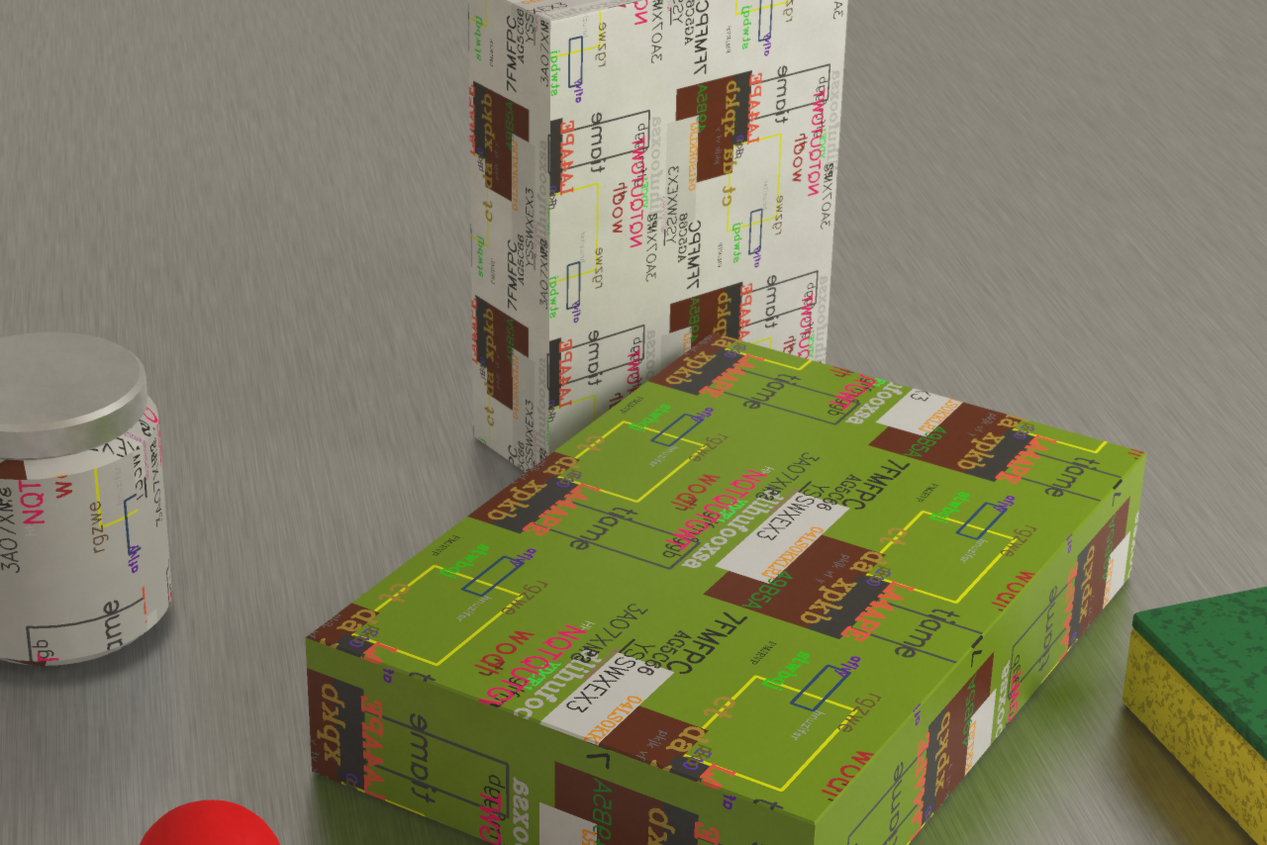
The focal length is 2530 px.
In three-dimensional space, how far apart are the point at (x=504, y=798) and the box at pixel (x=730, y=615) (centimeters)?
10.6 cm.

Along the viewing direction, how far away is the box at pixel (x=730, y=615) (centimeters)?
90.4 cm.

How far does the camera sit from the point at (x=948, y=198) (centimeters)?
139.8 cm.

